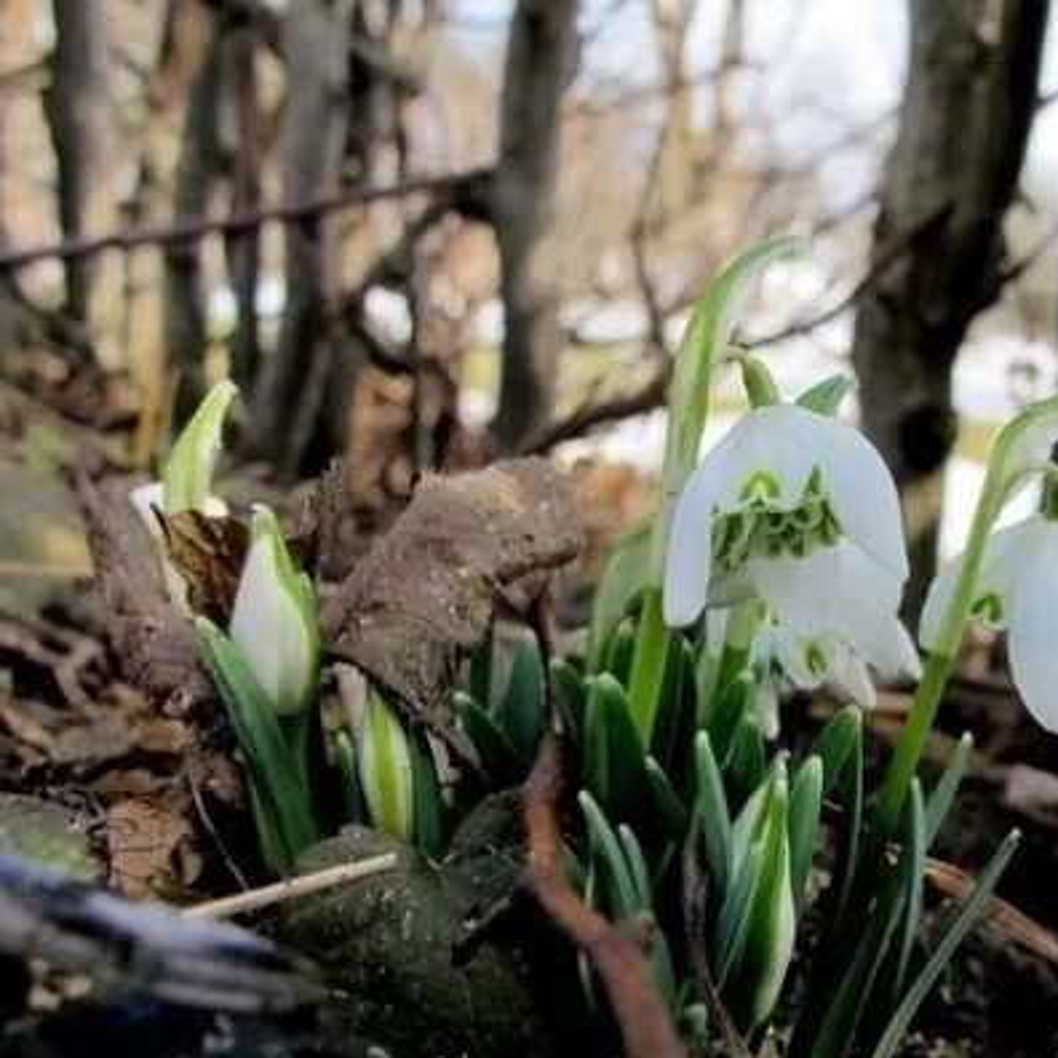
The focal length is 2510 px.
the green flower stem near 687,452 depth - 35 cm
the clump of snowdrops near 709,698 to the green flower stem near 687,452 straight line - 4 cm
